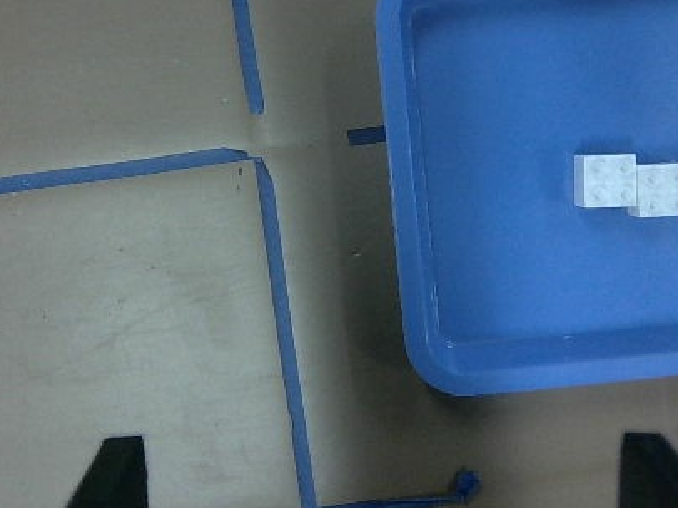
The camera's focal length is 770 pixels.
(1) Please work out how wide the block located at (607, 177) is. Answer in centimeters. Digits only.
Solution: 3.7
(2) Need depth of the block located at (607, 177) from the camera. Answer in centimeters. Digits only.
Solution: 47.4
